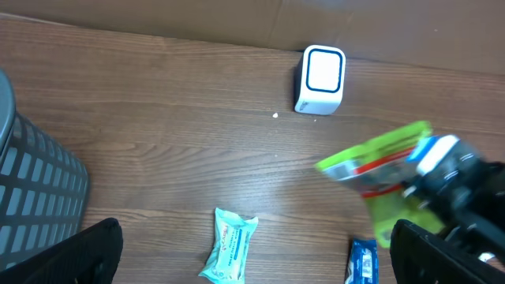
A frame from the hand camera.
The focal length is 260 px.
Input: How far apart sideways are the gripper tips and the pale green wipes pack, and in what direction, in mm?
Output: left by 48
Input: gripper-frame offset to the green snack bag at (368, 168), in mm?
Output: right by 148 / down by 102 / forward by 210
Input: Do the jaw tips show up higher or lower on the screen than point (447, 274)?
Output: higher
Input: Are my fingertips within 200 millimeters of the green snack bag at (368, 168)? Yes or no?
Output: no
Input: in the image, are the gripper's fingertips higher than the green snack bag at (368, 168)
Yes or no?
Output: no
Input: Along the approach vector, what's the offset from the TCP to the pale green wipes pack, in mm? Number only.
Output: 212
